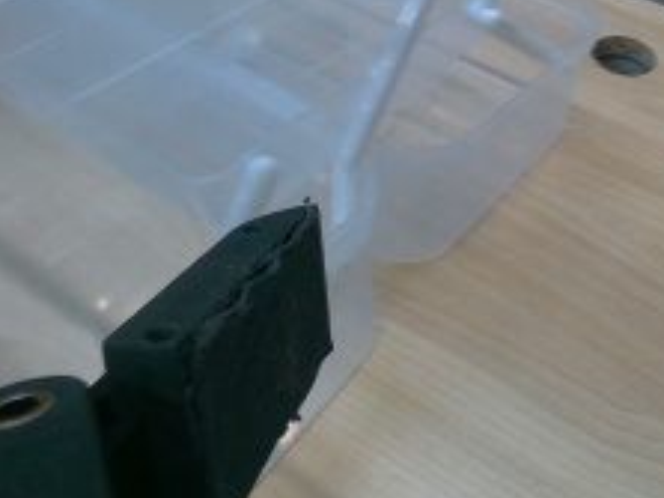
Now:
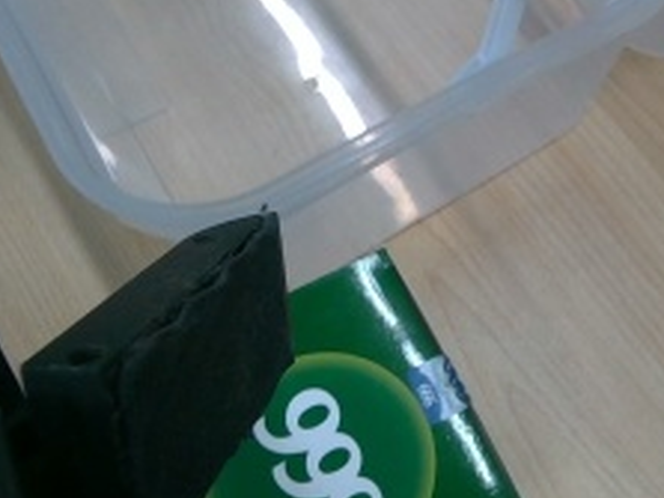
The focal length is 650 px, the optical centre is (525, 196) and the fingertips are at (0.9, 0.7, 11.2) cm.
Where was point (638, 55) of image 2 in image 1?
[410, 264]
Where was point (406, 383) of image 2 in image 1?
out of view
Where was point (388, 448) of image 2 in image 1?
out of view
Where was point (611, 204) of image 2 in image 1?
[427, 405]
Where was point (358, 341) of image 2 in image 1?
out of view
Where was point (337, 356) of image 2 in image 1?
out of view
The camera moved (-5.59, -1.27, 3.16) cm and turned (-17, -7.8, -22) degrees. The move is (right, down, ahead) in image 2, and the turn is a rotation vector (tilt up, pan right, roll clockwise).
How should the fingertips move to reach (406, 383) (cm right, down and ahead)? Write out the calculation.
Same point in image 1: out of view, so can't triangulate
Estimated depth ≈ 16.3 cm
Right of the camera = (x - centre x) · depth / focal length = (406 - 525) · 16.3 / 650 = -3.0 cm
Down from the camera = (y - centre y) · depth / focal length = (383 - 196) · 16.3 / 650 = 4.7 cm
Offset = (right, down, depth) - fingertips = (-3.0, 4.7, 16.3) - (0.9, 0.7, 11.2) = (-3.9, 4.0, 5.1) cm
Between the fingers? no
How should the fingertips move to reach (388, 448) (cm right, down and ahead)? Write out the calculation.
Same point in image 1: out of view, so can't triangulate
Estimated depth ≈ 15.7 cm
Right of the camera = (x - centre x) · depth / focal length = (388 - 525) · 15.7 / 650 = -3.3 cm
Down from the camera = (y - centre y) · depth / focal length = (448 - 196) · 15.7 / 650 = 6.1 cm
Offset = (right, down, depth) - fingertips = (-3.3, 6.1, 15.7) - (0.9, 0.7, 11.2) = (-4.2, 5.4, 4.5) cm
Between the fingers? no
